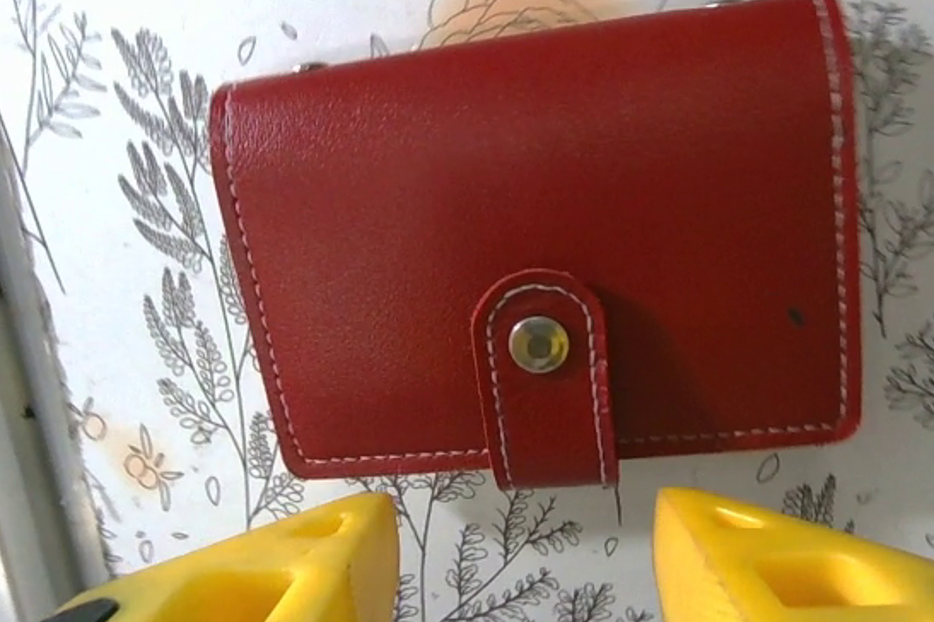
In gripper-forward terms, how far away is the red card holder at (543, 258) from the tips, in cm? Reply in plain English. The along-axis distance from the fingertips to the red card holder works out to 2.9 cm.
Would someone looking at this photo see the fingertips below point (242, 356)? Yes.
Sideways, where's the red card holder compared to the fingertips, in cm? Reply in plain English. To be in line with the red card holder, the fingertips should slide 0.3 cm right.
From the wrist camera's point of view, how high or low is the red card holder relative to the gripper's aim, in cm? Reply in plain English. The up/down move of the end effector in its own frame that lines it up with the red card holder is 2.7 cm up.
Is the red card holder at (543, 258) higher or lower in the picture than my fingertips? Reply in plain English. In the picture, the red card holder at (543, 258) appears higher than the fingertips.
